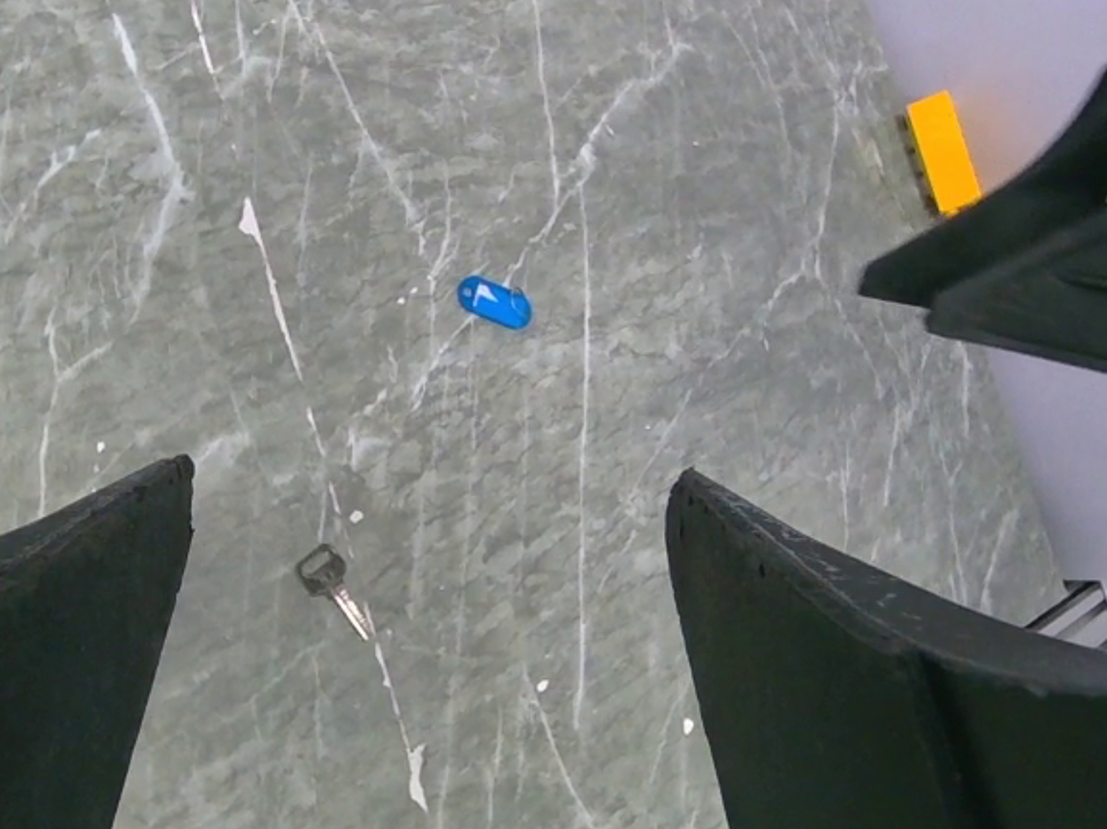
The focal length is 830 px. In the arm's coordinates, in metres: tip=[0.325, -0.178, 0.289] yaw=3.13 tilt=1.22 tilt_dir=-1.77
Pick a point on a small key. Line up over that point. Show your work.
Small key: at (318, 569)
Going straight down, the gripper lands at: (179, 566)
Gap right in the image ≈ 0.067 m
Gap up in the image ≈ 0.002 m
Image right, in the arm's axes = (cos(yaw), sin(yaw)) = (cos(3.13), sin(3.13)) = (-1.000, 0.012)
Image up, in the arm's axes = (-sin(yaw), cos(yaw)) = (-0.012, -1.000)
Move = gap right × image right + gap up × image up = 0.067 × (-1.000, 0.012) + 0.002 × (-0.012, -1.000) = (-0.067, -0.001) m
Goal = tip + move = (0.325, -0.178) + (-0.067, -0.001) = (0.258, -0.179) m
Distance to move = √((-0.067)² + (-0.001)²) = 0.067 m
Lined up before the move (within 0.02 m)? 0.067 ≥ 0.02, so no
